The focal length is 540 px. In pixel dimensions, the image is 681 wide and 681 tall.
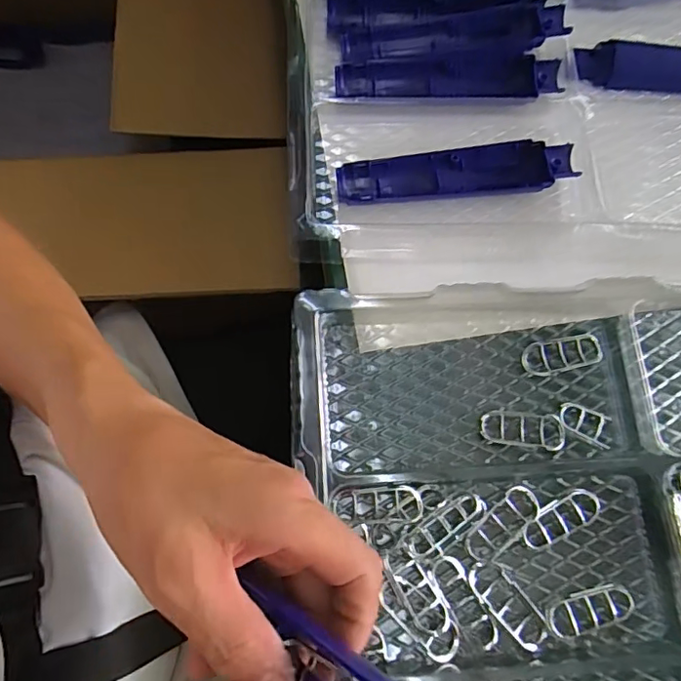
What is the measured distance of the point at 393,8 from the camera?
0.421 metres

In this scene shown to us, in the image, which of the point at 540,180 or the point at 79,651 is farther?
the point at 540,180

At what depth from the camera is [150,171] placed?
0.564 metres

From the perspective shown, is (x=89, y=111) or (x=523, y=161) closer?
(x=523, y=161)

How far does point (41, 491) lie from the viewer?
30.0 centimetres

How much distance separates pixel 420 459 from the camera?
339 mm

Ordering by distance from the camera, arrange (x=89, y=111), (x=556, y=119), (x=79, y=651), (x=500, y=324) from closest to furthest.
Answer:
(x=79, y=651)
(x=500, y=324)
(x=556, y=119)
(x=89, y=111)

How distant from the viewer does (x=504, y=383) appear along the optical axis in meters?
0.355

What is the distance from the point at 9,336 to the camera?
292 millimetres

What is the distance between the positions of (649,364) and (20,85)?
0.882 metres

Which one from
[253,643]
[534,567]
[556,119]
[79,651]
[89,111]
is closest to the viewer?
[253,643]

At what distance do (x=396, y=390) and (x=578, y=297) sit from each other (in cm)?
13.5

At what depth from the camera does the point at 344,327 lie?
0.355m

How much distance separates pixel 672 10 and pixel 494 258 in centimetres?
28.7

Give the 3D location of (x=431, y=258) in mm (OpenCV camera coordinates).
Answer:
(64, -57, 379)

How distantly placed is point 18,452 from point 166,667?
17.5 cm

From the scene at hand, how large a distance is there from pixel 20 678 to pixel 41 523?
7.3 cm

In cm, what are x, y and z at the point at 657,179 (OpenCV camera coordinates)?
(23.2, -11.8, 39.8)

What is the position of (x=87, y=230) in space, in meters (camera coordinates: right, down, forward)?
(-0.284, -0.123, 0.609)

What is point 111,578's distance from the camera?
0.314 meters

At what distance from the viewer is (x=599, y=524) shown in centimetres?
33.3

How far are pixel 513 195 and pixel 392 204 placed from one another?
88 mm
